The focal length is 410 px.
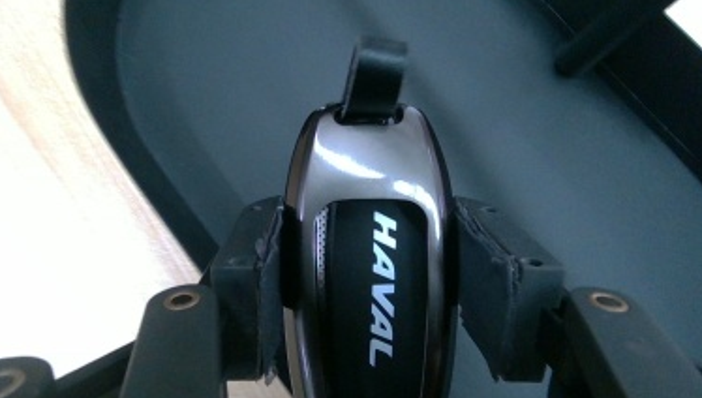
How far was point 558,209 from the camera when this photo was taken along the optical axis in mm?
145

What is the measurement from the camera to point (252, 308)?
69mm

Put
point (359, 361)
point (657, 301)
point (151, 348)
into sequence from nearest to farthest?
point (151, 348) → point (359, 361) → point (657, 301)

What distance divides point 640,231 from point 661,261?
0.012 meters

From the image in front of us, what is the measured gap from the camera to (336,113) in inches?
3.55

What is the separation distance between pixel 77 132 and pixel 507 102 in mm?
163

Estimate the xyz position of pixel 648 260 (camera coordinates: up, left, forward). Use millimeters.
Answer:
(-21, -101, 142)

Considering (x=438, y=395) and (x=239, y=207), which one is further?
(x=239, y=207)

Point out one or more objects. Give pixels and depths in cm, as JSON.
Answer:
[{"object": "dark oval tray", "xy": [535, 151], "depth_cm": 14.8}, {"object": "glossy key fob", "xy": [366, 271], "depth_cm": 8.4}]

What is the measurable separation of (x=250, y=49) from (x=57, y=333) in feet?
0.422

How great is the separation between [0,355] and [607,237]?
0.223 meters

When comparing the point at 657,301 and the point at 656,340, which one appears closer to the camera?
the point at 656,340

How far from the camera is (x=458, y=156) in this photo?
0.148 m

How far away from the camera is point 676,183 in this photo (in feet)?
0.474

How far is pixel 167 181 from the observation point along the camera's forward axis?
151 millimetres

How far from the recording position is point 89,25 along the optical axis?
0.149m

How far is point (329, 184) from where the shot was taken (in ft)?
0.277

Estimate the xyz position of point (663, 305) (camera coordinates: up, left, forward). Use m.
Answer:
(-0.036, -0.105, 0.140)
